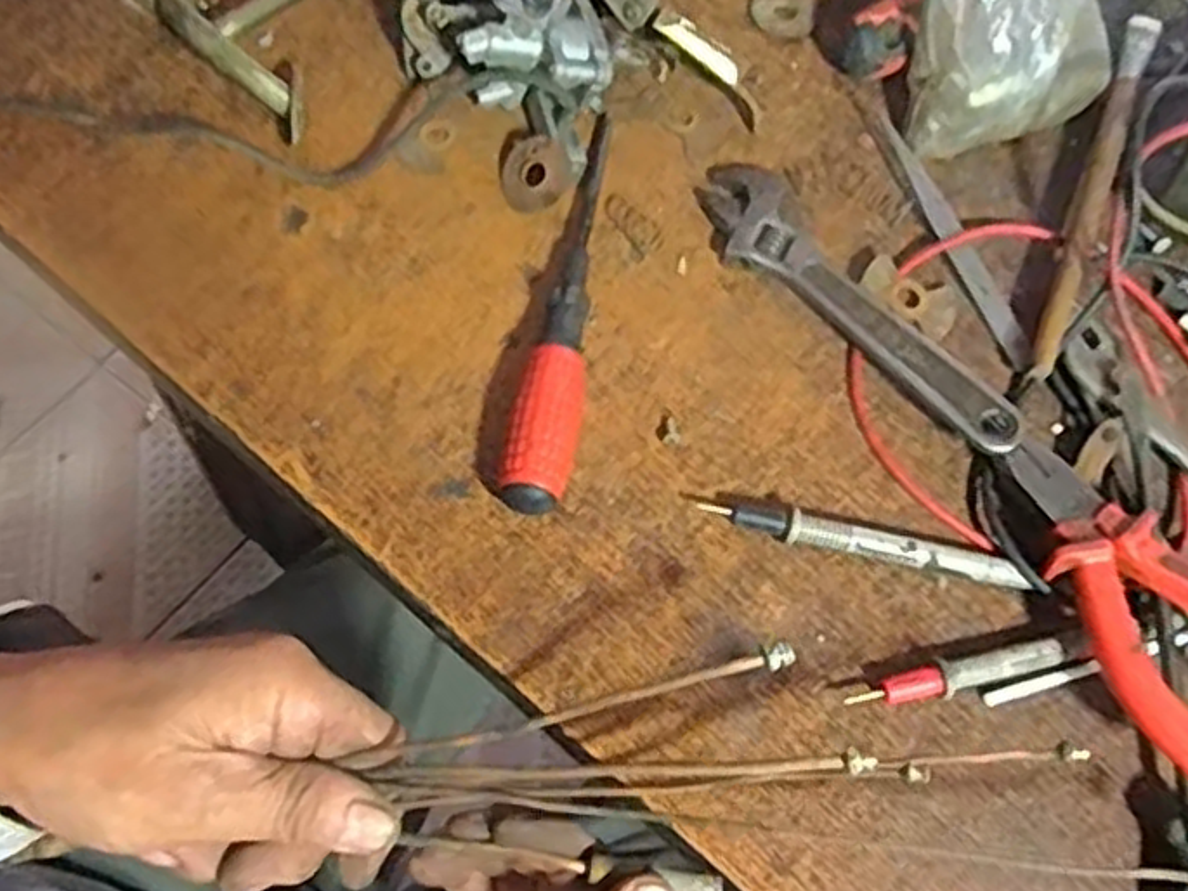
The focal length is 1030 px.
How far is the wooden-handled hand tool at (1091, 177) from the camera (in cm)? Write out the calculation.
Edge pixels: (1147, 16), (1035, 378)
Physical size across the line of sight ≈ 14.4 cm
Apparent size = √((1147 − 1035)² + (378 − 16)²) = 379 px
Distance from the camera = focal length × physical size / apparent size = 1030 × 14.4 / 379 = 39.1 cm
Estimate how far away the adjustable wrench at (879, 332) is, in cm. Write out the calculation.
Edge pixels: (707, 171), (999, 456)
Physical size across the line of sight ≈ 14.7 cm
Apparent size = √((999 − 707)² + (456 − 171)²) = 408 px
Distance from the camera = focal length × physical size / apparent size = 1030 × 14.7 / 408 = 37.1 cm
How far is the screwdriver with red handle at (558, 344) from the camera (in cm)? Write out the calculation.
Edge pixels: (611, 119), (525, 516)
Physical size across the line of sight ≈ 14.3 cm
Apparent size = √((611 − 525)² + (516 − 119)²) = 406 px
Distance from the camera = focal length × physical size / apparent size = 1030 × 14.3 / 406 = 36.3 cm
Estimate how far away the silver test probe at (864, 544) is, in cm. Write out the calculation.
Edge pixels: (694, 505), (1022, 574)
Physical size across the line of sight ≈ 11.1 cm
Apparent size = √((1022 − 694)² + (574 − 505)²) = 335 px
Distance from the camera = focal length × physical size / apparent size = 1030 × 11.1 / 335 = 34.1 cm
